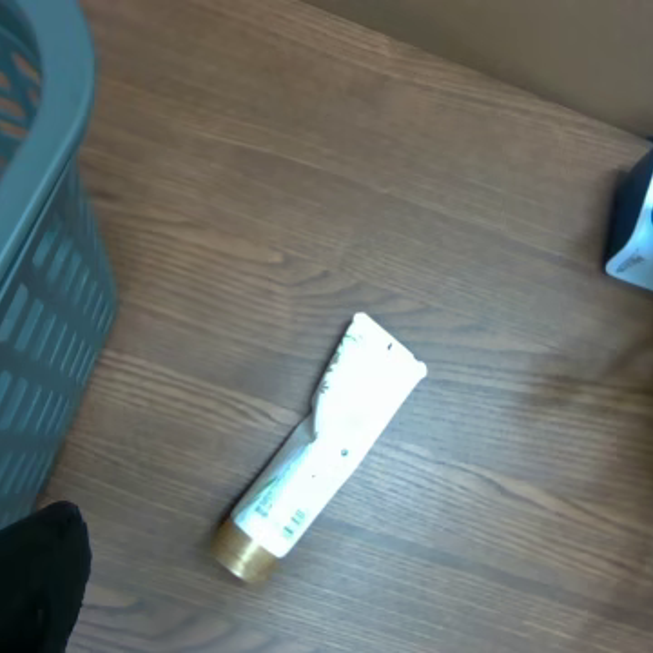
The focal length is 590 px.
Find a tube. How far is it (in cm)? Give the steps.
Position in the image: (374, 374)
Opposite edges: (227, 567), (393, 340)
Span in the image = √((393 - 227)² + (567 - 340)²) = 281 px
Actual span ≈ 20.6 cm
Distance = focal length · actual span / span in the image = 590 · 20.6 / 281 = 43.3 cm
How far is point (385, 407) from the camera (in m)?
0.461
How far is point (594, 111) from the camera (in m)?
0.594
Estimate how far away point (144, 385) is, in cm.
45.6
